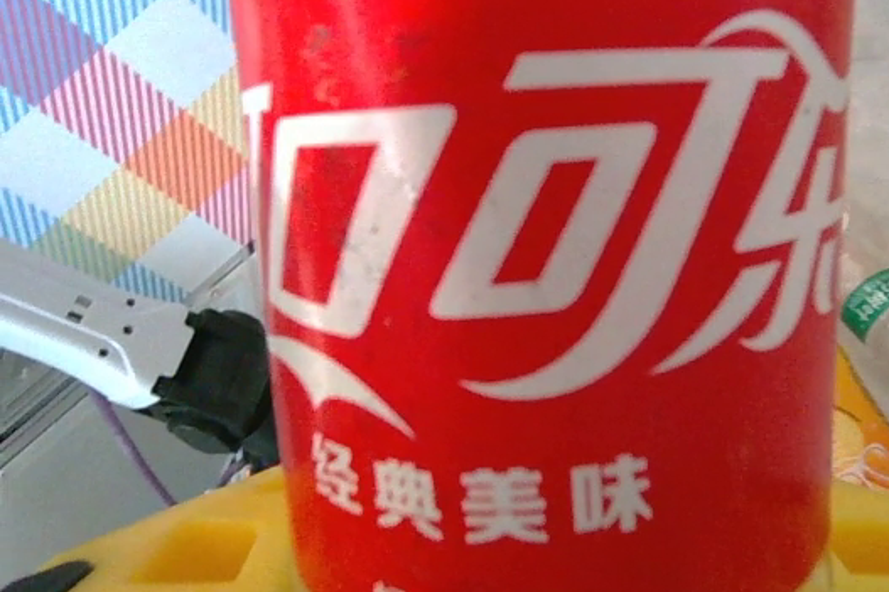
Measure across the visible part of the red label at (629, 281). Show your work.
Actual span ≈ 4.9 cm
Edge pixels: (265, 281), (832, 281)
Span in the image = 832 − 265 = 567 px
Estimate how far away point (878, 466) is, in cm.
27.6
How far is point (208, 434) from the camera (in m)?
0.444
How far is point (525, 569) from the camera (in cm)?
4.9
